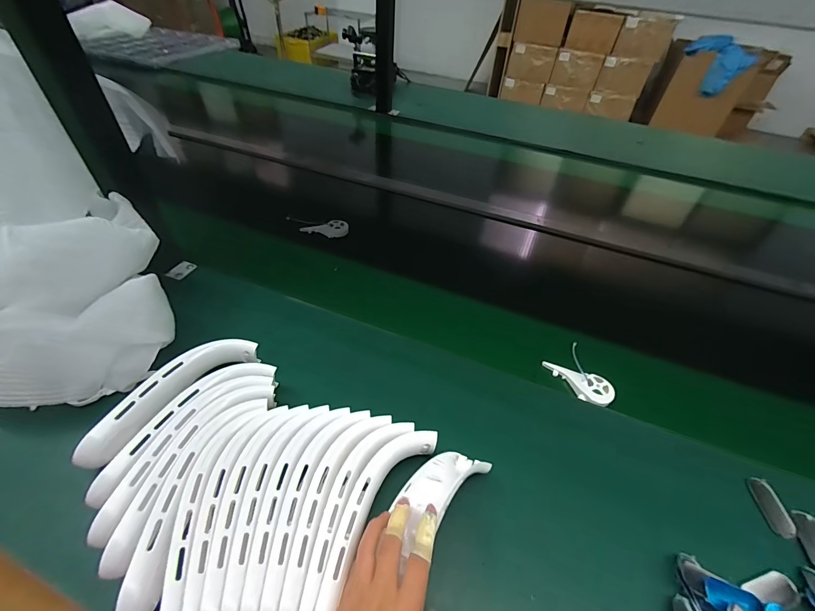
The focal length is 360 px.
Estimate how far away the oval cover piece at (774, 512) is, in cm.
40.2
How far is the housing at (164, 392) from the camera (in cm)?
42.4
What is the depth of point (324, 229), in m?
0.715
